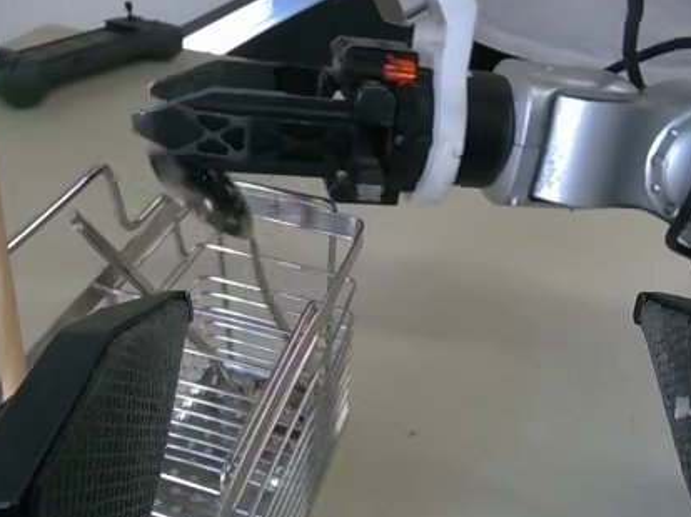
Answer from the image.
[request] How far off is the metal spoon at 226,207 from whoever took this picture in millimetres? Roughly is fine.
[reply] 253 mm
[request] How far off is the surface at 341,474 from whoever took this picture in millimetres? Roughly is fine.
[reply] 329 mm
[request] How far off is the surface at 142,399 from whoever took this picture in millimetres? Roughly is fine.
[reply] 81 mm
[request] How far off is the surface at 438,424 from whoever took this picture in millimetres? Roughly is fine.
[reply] 354 mm
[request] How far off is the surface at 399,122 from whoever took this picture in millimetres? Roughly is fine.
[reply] 224 mm
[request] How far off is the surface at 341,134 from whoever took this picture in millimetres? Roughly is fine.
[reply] 220 mm
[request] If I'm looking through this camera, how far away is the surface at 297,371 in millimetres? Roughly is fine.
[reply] 197 mm
